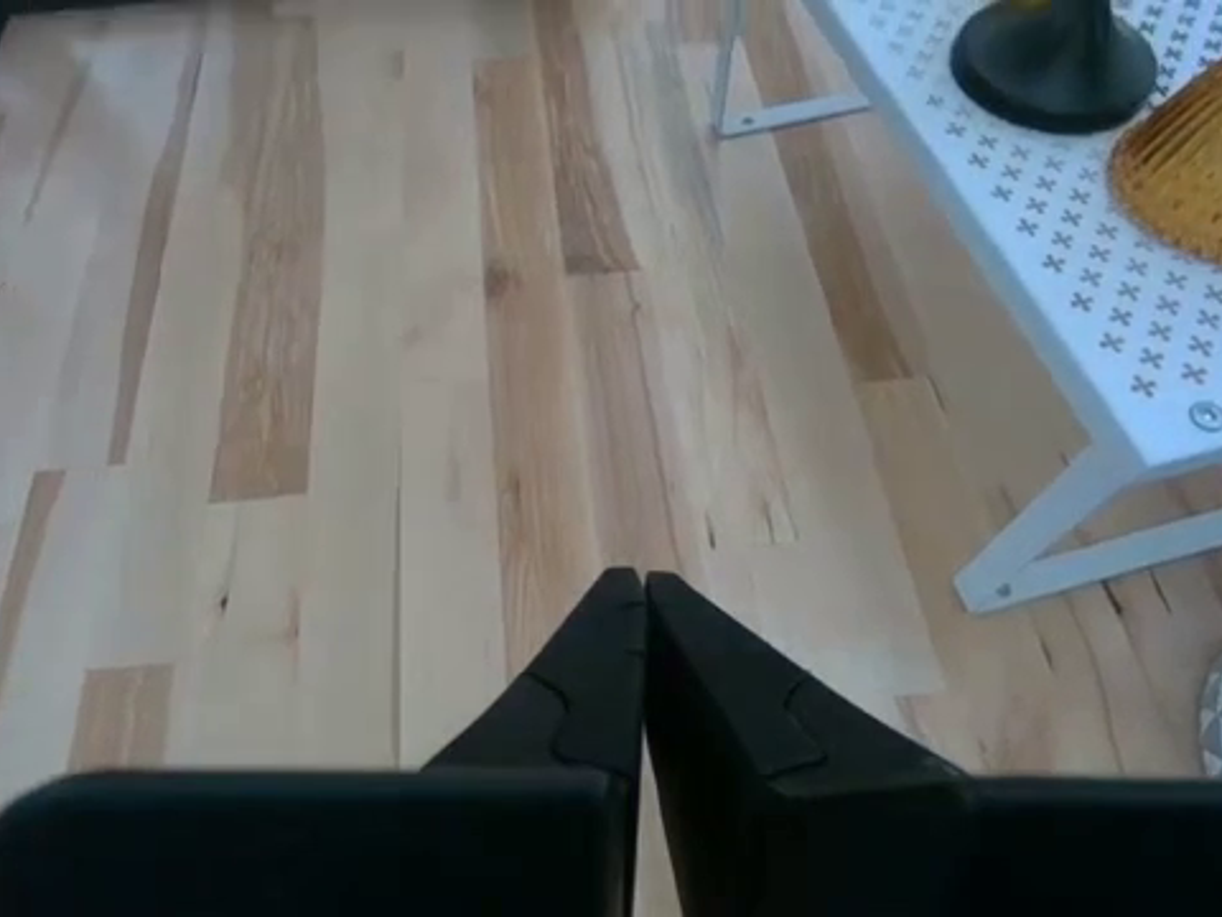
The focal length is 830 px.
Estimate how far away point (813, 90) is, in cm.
50.6
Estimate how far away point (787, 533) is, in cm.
36.5
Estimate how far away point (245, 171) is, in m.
0.49
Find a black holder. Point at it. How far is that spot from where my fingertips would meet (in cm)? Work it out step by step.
Where the fingertips would meet: pixel (644, 604), depth ≈ 10.9 cm
Black holder: pixel (1052, 59), depth ≈ 28.1 cm
Forward = object depth - fingertip depth = 28.1 - 10.9 = 17.2 cm
Right of the fingertips ≈ 15.7 cm
Down from the fingertips ≈ -15.7 cm
Straight-line distance = sqrt(forward^2 + right^2 + down^2) = sqrt(17.2^2 + 15.7^2 + (-15.7)^2) = 28.1 cm
